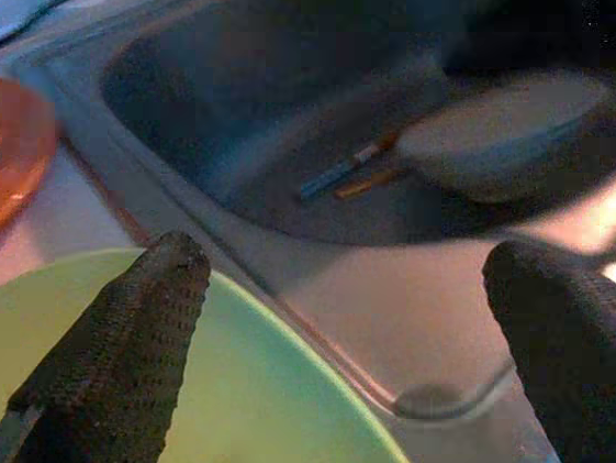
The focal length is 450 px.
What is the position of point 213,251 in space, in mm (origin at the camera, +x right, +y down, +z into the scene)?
(-37, 8, 172)

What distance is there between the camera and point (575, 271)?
76 millimetres

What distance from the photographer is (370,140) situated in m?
0.482

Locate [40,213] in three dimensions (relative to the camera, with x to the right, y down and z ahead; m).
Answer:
(-0.130, -0.008, 0.212)

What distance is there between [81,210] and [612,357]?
21.1 cm

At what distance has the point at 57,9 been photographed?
15.21 inches

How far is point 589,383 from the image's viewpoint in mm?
67

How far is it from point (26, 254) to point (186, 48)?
248mm

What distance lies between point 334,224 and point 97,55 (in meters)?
0.240

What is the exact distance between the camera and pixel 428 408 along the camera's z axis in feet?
0.377

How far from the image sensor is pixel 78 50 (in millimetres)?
337

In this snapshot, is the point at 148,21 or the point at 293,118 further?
the point at 293,118

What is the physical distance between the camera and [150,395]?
0.231 ft

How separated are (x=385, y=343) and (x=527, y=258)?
5.5cm

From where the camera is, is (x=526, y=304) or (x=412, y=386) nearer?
(x=526, y=304)

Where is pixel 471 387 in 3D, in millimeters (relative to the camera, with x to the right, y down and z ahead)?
(43, 41, 117)

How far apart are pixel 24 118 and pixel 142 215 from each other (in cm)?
11.4

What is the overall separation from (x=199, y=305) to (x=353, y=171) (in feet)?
1.237

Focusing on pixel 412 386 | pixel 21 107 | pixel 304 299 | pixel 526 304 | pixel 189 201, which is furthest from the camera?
pixel 21 107

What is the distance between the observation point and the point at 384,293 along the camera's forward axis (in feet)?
0.465

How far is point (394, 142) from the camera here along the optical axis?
472 mm

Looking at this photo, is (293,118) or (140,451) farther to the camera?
(293,118)

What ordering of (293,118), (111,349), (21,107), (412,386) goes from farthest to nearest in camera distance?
(293,118) → (21,107) → (412,386) → (111,349)
